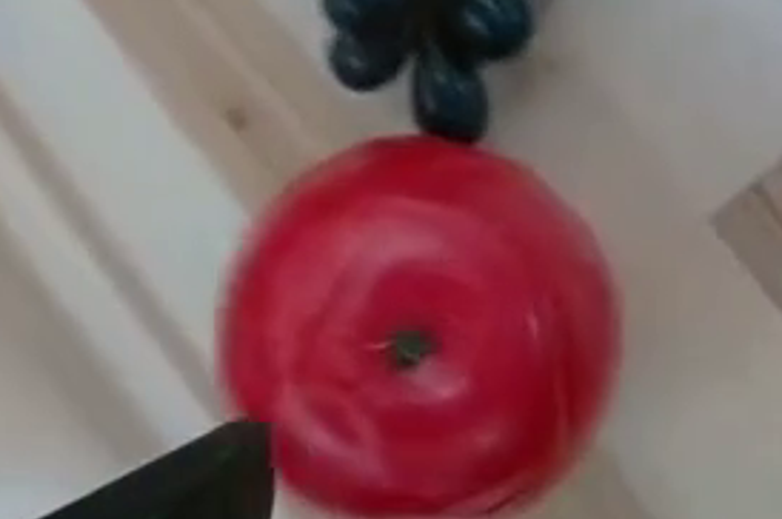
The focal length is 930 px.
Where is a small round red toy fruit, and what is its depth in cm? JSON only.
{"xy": [420, 312], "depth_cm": 14.4}
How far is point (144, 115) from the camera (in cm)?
23.7
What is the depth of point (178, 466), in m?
0.090
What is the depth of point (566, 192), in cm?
21.1
